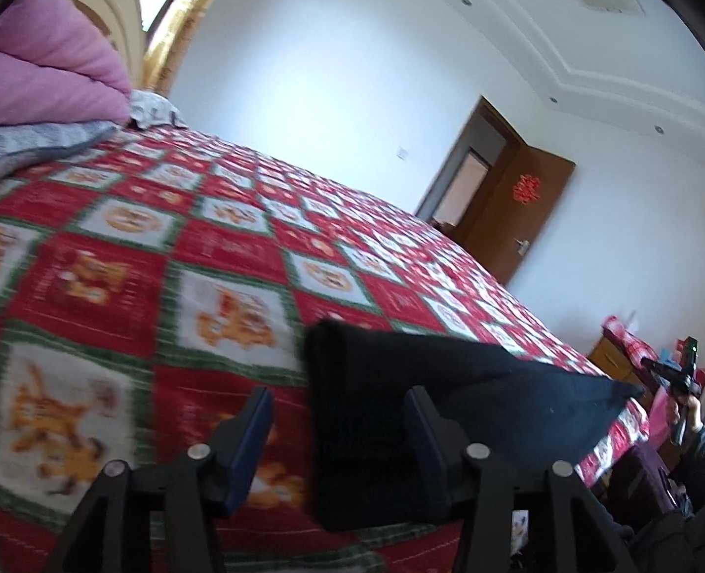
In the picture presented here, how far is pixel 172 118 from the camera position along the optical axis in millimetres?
886

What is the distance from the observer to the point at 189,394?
0.121m

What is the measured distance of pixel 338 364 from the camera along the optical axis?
15.9 cm

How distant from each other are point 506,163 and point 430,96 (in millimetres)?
1247

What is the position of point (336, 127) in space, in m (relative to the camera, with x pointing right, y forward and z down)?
(-0.109, 2.195, -1.286)

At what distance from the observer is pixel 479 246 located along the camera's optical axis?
3031 millimetres

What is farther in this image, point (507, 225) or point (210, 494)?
point (507, 225)

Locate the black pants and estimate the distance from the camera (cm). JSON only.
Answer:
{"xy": [396, 389], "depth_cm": 16.8}

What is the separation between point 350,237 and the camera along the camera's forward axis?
513mm

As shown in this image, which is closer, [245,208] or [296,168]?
[245,208]

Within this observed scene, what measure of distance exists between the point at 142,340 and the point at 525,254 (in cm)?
303.8

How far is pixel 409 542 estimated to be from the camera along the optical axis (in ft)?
0.385

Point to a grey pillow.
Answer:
[16,147]

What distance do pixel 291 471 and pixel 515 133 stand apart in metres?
3.612

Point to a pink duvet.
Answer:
(35, 78)

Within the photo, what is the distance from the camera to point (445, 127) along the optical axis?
97.09 inches

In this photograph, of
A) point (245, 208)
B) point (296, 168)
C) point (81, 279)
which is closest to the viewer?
point (81, 279)

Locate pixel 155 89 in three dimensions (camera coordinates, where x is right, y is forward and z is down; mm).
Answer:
(-1010, 1098, -1091)

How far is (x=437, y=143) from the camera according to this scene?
2540 mm

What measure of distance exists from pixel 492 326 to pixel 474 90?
2837 millimetres
